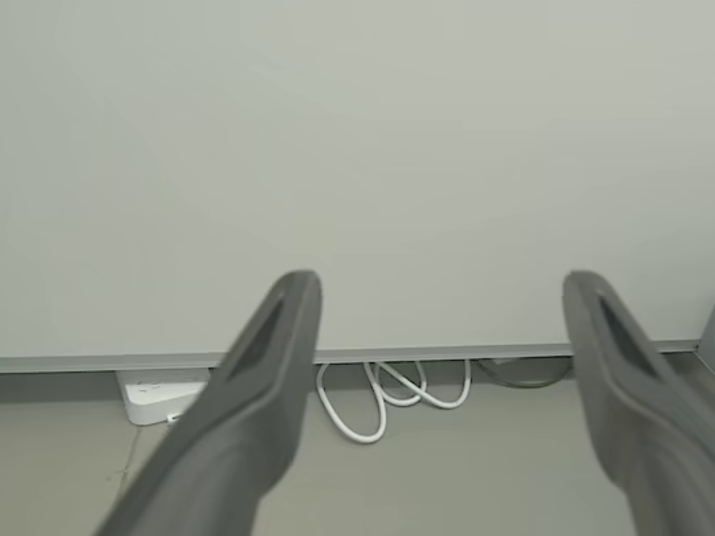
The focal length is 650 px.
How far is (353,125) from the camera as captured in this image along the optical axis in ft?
2.040

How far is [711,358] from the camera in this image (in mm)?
823

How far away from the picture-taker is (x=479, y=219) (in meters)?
0.692

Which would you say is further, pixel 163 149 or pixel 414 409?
pixel 414 409

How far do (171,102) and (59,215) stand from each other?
0.509 ft

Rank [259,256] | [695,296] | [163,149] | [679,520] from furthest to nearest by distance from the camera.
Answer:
[695,296] > [259,256] > [163,149] > [679,520]

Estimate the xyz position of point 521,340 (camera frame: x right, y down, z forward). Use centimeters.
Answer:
(20.4, 9.0, 79.3)

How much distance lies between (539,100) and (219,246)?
0.353 m

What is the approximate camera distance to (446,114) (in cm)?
62.5

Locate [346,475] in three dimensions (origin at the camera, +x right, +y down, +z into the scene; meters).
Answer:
(-0.010, 0.224, 0.717)

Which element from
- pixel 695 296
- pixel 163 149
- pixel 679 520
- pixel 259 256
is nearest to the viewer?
pixel 679 520

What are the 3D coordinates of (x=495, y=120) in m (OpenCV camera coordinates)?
(0.137, -0.149, 0.632)

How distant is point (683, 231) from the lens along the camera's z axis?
2.400ft

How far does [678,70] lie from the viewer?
62.1 cm

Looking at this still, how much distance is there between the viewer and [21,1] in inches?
21.36

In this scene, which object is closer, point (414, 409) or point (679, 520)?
point (679, 520)

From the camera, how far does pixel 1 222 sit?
2.105 ft

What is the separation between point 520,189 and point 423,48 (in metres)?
0.186

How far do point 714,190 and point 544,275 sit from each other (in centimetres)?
22.4

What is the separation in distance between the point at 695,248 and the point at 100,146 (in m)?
0.664

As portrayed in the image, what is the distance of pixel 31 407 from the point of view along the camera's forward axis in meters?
0.775

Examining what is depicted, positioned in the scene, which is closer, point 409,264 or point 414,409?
point 409,264

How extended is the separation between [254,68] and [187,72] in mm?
56
